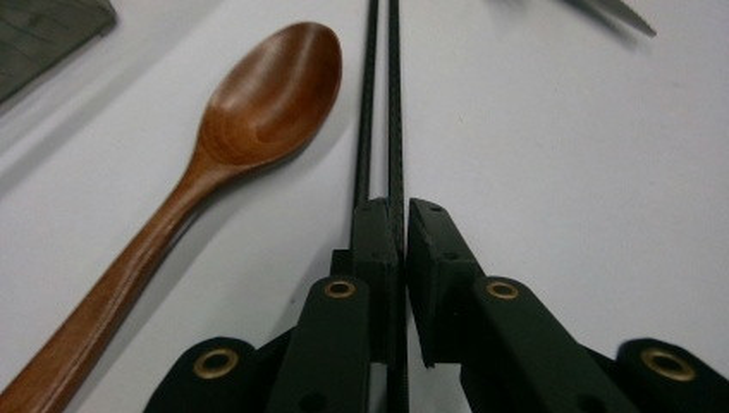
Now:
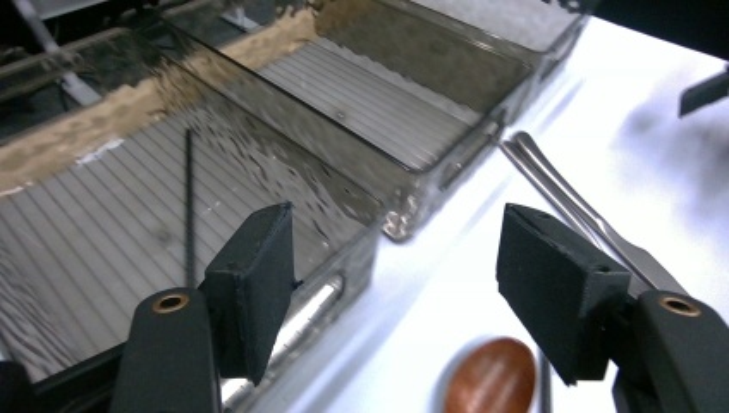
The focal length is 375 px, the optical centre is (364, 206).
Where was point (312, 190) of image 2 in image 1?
out of view
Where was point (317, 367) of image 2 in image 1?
[21, 130]
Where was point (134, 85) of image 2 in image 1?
out of view
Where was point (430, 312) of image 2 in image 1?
[209, 43]
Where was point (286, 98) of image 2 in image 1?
out of view
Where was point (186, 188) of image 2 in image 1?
out of view
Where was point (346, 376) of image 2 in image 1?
[70, 132]
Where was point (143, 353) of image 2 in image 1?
on the gripper
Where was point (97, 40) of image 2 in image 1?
out of view
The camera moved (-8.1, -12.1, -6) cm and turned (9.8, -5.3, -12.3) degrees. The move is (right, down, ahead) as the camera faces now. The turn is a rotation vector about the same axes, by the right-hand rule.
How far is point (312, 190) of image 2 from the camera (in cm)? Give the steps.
Match in image 1: out of view, so can't triangulate
Depth by eye ~ 23.5 cm
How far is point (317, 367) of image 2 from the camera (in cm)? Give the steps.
Match in image 1: (21, 130)
Lens distortion: small
Corrected for the turn = (21, 130) rotated by (-9.8, 5.3, 12.3) degrees = (104, 138)
Parallax in y = 138 - 367 = -229 px
Pixels from centre = 138 - 206 = -68 px
Depth = (focal length * move down - pixels from centre * move ahead) / parallax = (375 * (-12.1) - (-68) * (-6)) / (-229) = (-4537.5 - 408) / (-229) = -4945.5 / (-229) = 21.6 cm
